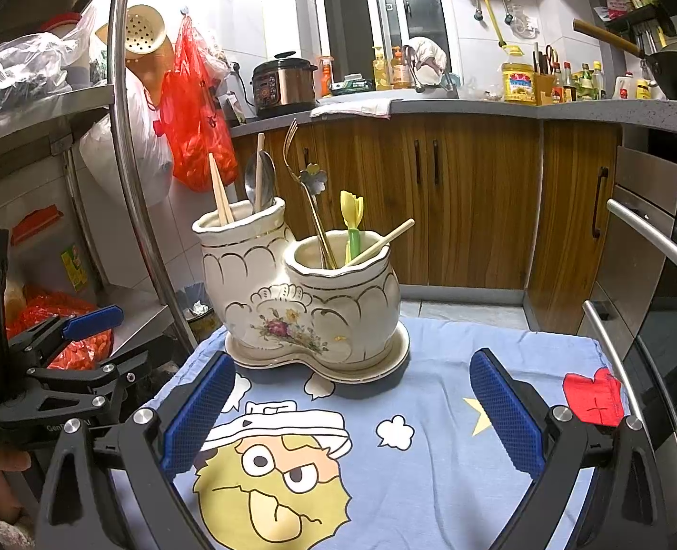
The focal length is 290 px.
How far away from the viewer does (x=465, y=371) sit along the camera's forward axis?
23.5 cm

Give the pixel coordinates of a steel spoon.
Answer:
[252,178]

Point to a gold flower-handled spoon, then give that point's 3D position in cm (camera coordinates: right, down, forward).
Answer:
(313,185), at (-2.3, -8.0, 25.4)

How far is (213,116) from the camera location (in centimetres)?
82.7

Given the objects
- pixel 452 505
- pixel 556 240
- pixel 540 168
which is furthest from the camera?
pixel 540 168

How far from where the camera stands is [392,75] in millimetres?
1249

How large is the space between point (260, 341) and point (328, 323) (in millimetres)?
79

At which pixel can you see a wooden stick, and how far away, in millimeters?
(380,242), 223 millimeters

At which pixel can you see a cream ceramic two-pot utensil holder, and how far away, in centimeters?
(301, 304), 21.3 centimeters

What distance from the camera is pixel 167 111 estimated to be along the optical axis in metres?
0.65

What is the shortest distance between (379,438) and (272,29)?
1.75 metres

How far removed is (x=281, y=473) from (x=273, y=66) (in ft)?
4.23

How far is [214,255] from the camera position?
0.706 feet

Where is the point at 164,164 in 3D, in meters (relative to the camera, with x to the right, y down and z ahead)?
(-0.484, -0.304, 0.669)

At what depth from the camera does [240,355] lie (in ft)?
0.89

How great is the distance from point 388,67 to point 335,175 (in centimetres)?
79.6

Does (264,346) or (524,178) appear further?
(524,178)

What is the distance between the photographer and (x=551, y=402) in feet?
0.60

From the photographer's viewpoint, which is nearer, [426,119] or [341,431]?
[341,431]

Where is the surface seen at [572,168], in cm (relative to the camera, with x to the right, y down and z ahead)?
(58.5, -26.9, 52.5)

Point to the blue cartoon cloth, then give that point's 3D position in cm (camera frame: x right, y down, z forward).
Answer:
[430, 437], at (6.8, 12.4, 19.0)

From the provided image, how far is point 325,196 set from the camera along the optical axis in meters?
1.08

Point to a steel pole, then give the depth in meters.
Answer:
(134, 175), 0.402 meters
